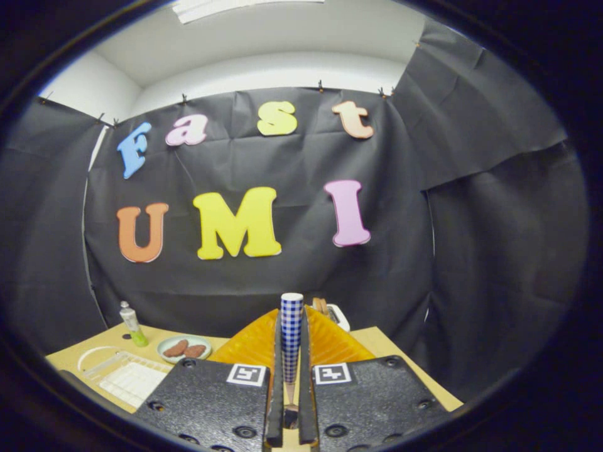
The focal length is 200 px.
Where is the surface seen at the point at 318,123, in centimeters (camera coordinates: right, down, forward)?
(9.1, -58.0, 88.0)

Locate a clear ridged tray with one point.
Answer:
[126, 376]

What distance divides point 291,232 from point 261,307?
1.235 feet

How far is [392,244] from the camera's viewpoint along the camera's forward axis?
2.775ft

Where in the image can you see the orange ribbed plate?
[254, 344]

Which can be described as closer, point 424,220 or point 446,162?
point 446,162

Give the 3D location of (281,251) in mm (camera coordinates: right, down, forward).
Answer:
(-81, 116, 797)

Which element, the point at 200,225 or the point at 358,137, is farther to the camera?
the point at 358,137

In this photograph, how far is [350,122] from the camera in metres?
0.88

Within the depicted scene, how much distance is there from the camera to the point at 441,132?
2.034 feet

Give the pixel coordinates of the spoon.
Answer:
(291, 339)

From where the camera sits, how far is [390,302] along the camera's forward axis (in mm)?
802

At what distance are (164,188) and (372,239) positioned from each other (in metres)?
0.98

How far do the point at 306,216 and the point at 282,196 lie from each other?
0.14 meters

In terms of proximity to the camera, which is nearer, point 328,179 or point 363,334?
point 363,334

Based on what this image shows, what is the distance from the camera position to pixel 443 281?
70.5 centimetres

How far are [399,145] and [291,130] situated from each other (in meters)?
0.55

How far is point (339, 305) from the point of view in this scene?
788 mm

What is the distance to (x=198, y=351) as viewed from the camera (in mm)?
498

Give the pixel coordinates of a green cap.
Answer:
(140,341)

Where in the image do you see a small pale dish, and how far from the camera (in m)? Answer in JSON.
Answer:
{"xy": [183, 349], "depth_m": 0.487}

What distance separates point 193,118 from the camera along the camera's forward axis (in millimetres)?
798
